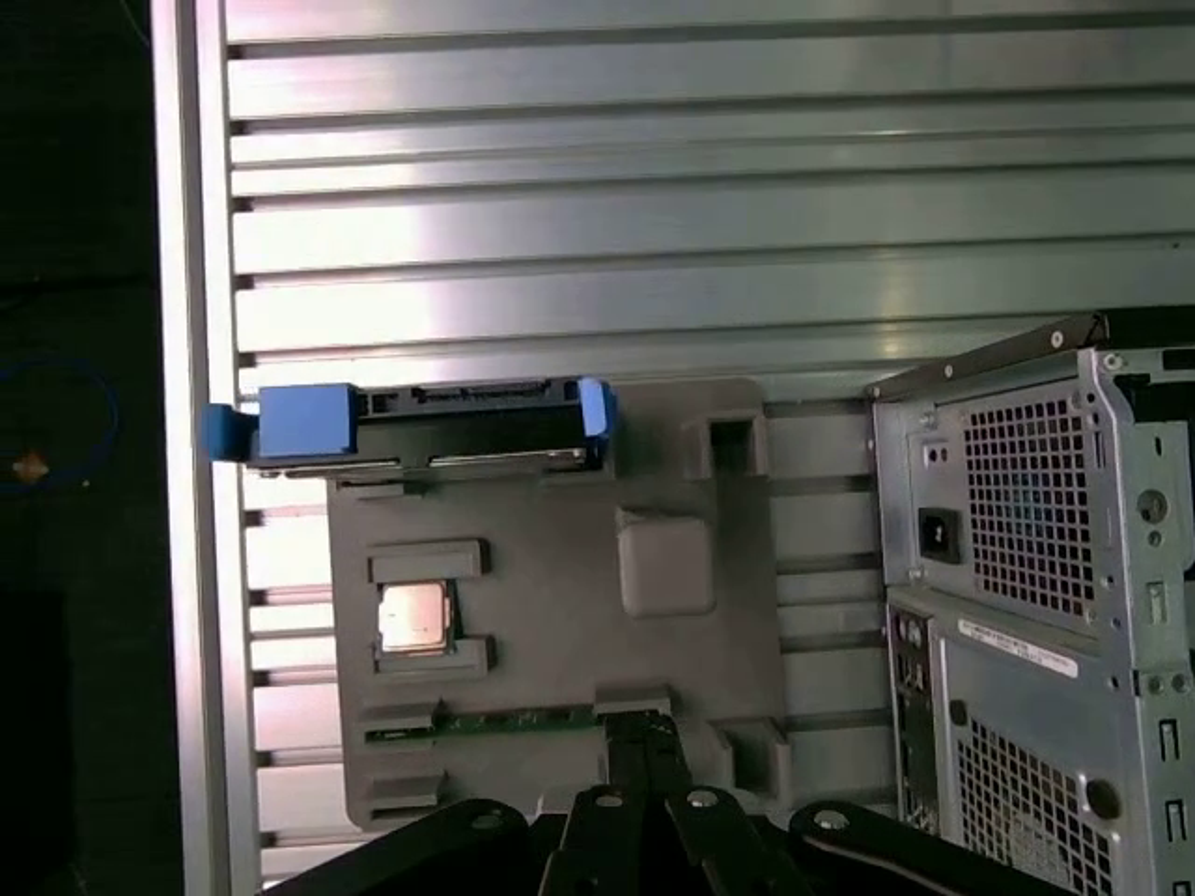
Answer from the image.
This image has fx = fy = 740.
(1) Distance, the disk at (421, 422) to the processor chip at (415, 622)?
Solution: About 16.4 centimeters.
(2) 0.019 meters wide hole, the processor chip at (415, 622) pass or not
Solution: No.
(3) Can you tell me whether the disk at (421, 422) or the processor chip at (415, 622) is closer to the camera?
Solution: The disk.
